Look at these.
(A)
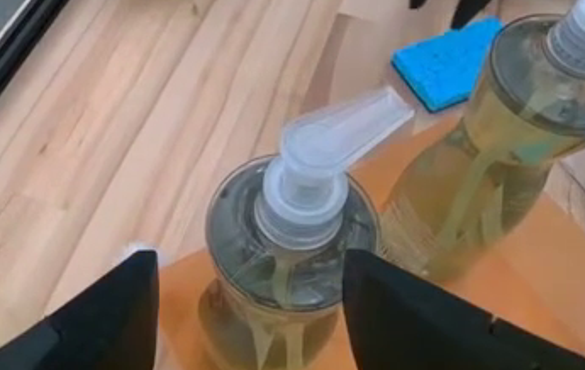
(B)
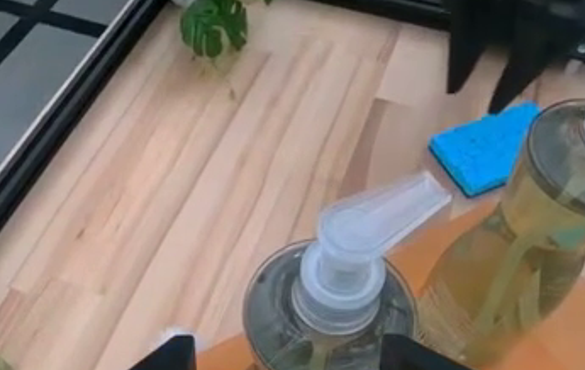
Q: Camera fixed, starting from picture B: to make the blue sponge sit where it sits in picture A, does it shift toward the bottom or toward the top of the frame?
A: toward the top
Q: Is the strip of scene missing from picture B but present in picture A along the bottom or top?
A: bottom
